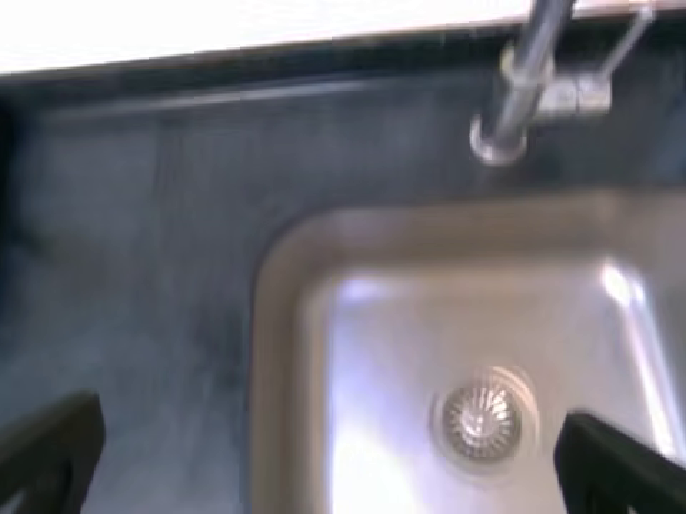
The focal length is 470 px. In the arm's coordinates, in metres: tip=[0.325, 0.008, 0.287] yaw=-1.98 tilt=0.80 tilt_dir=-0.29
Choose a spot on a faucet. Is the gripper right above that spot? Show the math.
Faucet: at (539, 94)
Going straight down, the gripper lands at: (373, 413)
Gap right in the image ≈ 0.122 m
Gap up in the image ≈ 0.224 m
Image right, in the arm's axes = (cos(yaw), sin(yaw)) = (cos(-1.98), sin(-1.98)) = (-0.398, -0.917)
Image up, in the arm's axes = (-sin(yaw), cos(yaw)) = (0.917, -0.398)
Move = gap right × image right + gap up × image up = 0.122 × (-0.398, -0.917) + 0.224 × (0.917, -0.398) = (0.157, -0.201) m
Target = tip + move = (0.325, 0.008) + (0.157, -0.201) = (0.482, -0.193) m
Length of the move = √(0.157² + (-0.201)²) = 0.255 m
Lined up (within 0.02 m)? 0.255 ≥ 0.02, so no
